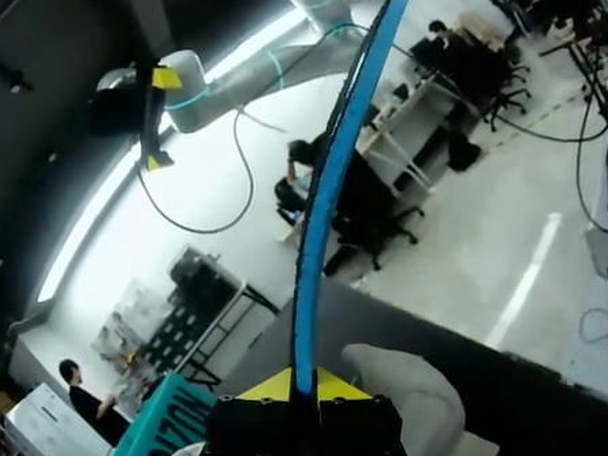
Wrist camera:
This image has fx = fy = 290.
**Checking: how far is point (172, 402) from my camera right now? Roughly is fine. Answer in a sentence.**
The camera is separated from point (172, 402) by 0.4 m.

**What's the range from the camera to point (185, 142)? Roughly is fine. Answer in a sentence.**
The photo places point (185, 142) at a depth of 3.0 m.

**What depth does the camera see point (390, 138) at? Roughly is fine. Answer in a sentence.**
From where the picture was taken, point (390, 138) is about 2.8 m away.

**Estimate the distance between the camera and point (502, 105). Roughly is fine. Answer in a sentence.**
The distance from the camera to point (502, 105) is 2.2 m.

**closest to cam between the shoe near (416, 402) and point (153, 309)? Answer in a sentence.**
For the shoe near (416, 402) versus point (153, 309), closer to the camera is the shoe near (416, 402).

**From the camera's point of view, is point (258, 202) or point (536, 224) farther away? Answer in a sentence.**
Measured from the camera, the farther of point (536, 224) and point (258, 202) is point (258, 202).

**How far does the shoe near (416, 402) sit from point (502, 105)? Roughly is fine. Answer in a sentence.**
The distance of point (502, 105) from the shoe near (416, 402) is about 3.1 m.

